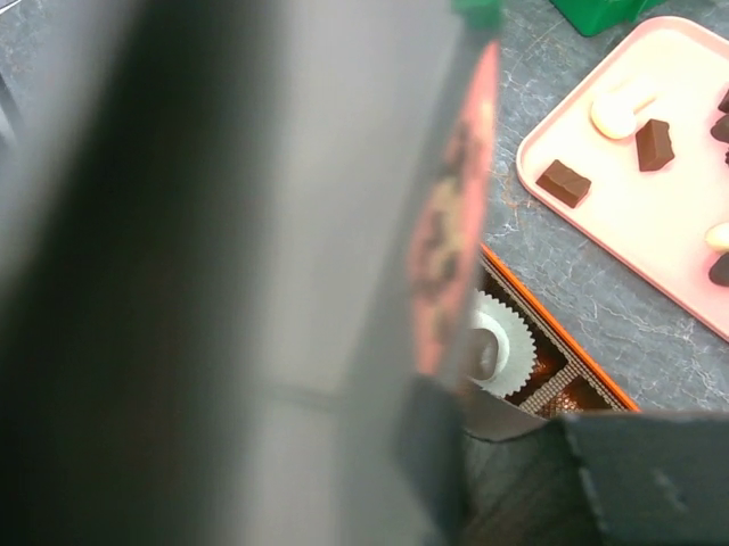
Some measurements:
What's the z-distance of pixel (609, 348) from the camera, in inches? The estimated depth of pixel (609, 348) from the camera is 12.2 inches.
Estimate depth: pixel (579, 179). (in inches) The range from the camera to pixel (579, 179) is 13.3 inches.
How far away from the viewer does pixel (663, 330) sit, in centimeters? Pixel (663, 330) is at a depth of 31.2 centimeters.
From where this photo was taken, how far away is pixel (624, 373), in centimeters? The distance between the lens and pixel (624, 373) is 30.5 centimeters.
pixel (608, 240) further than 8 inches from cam yes
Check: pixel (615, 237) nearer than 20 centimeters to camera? no
